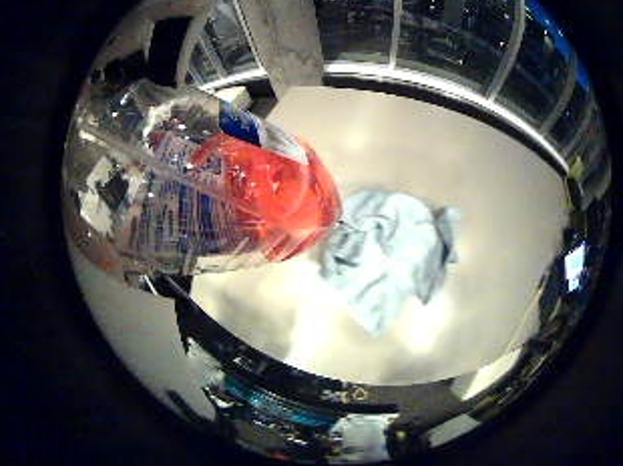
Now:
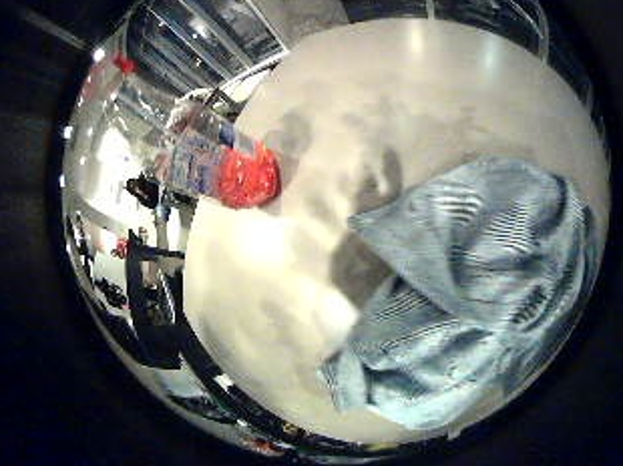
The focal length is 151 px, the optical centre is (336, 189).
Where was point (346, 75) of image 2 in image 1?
[320, 142]
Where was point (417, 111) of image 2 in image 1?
[349, 169]
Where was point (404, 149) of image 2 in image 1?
[342, 185]
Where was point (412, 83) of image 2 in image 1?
[350, 153]
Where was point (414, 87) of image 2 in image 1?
[351, 156]
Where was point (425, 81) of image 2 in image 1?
[356, 152]
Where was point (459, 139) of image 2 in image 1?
[364, 182]
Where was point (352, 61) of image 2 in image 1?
[323, 131]
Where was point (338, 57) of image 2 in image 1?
[315, 124]
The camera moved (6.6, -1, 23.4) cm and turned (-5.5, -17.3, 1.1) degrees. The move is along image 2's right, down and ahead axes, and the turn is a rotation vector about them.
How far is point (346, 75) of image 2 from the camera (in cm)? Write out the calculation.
Same point in image 1: (320, 142)
Lens distortion: too large to triangulate
Estimated depth ≈ 20.4 cm
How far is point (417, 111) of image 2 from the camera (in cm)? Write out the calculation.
Same point in image 1: (349, 169)
Lens distortion: too large to triangulate
Estimated depth ≈ 14.1 cm
